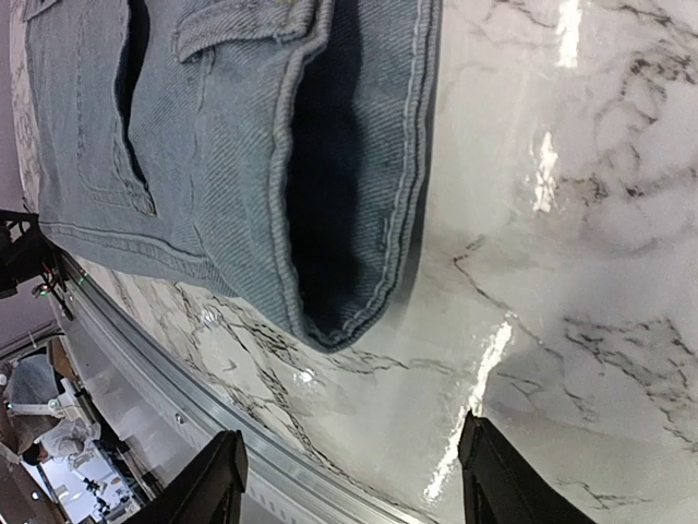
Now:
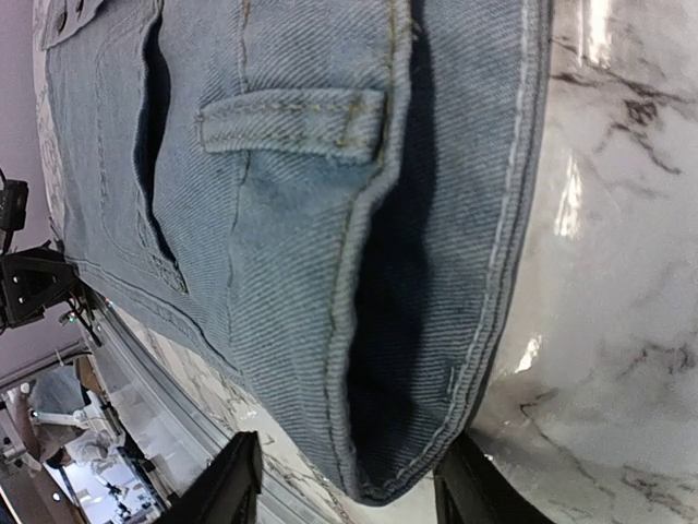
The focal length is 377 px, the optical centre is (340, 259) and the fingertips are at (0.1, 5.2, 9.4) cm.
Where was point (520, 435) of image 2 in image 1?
[458, 291]
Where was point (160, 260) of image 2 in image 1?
[132, 184]
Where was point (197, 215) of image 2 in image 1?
[168, 126]
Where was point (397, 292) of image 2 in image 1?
[333, 153]
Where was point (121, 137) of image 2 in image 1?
[101, 84]
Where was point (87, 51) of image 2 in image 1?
[71, 13]
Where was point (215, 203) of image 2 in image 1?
[184, 108]
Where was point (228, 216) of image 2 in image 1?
[196, 114]
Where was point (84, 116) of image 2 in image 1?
[64, 77]
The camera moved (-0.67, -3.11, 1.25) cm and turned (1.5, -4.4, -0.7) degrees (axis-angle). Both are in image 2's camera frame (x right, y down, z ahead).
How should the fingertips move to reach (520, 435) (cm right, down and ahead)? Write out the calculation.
Same point in image 1: (458, 291)
Lens distortion: too large to triangulate
Estimated depth ≈ 7.8 cm
Right of the camera ≈ 4.4 cm
Down from the camera ≈ 4.3 cm
Offset = (right, down, depth) - fingertips = (4.4, 4.3, 7.8) - (0.1, 5.2, 9.4) = (4.3, -0.9, -1.6) cm
Would the fingertips close on that exact spot? maybe
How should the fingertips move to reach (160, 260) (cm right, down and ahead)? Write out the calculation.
Same point in image 1: (132, 184)
Lens distortion: too large to triangulate
Estimated depth ≈ 14.9 cm
Right of the camera ≈ -7.7 cm
Down from the camera ≈ 0.0 cm
Offset = (right, down, depth) - fingertips = (-7.7, 0.0, 14.9) - (0.1, 5.2, 9.4) = (-7.8, -5.2, 5.5) cm
Would the fingertips close on that exact spot? no
